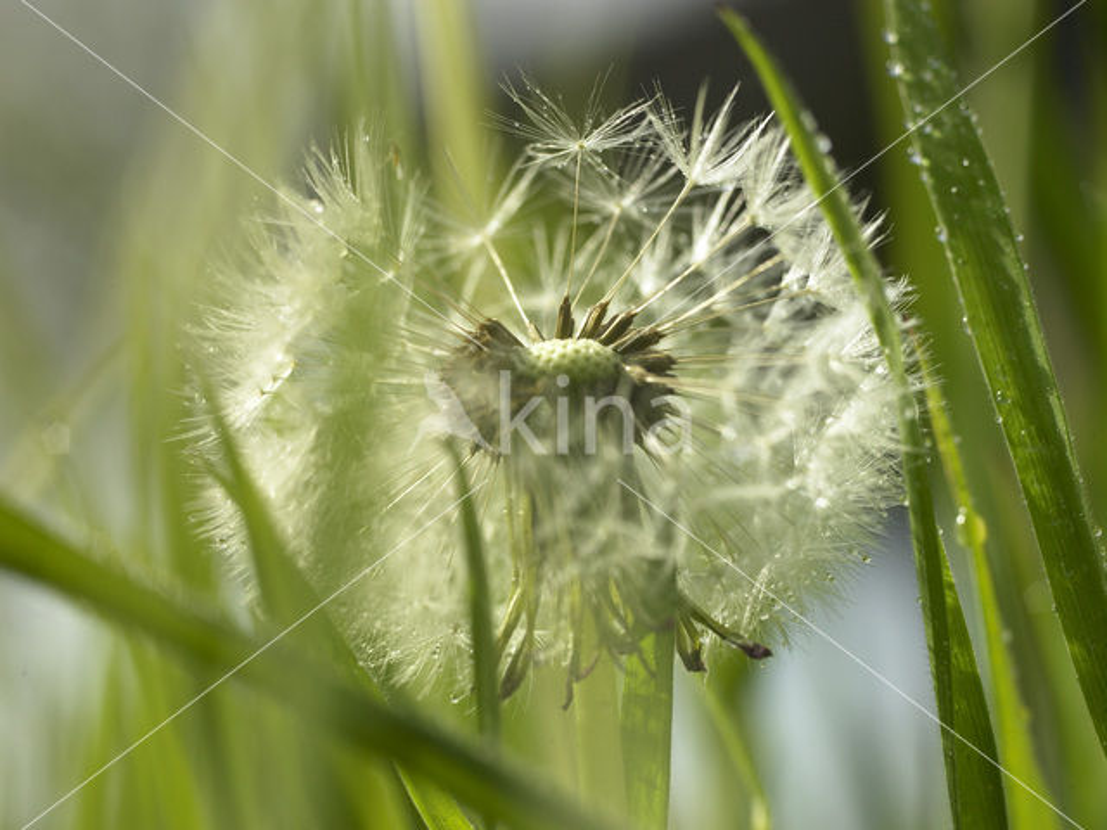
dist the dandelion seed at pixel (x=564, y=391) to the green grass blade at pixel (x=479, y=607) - 3.1 cm
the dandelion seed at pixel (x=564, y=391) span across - 4.5 cm
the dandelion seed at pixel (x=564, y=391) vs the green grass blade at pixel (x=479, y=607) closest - the green grass blade
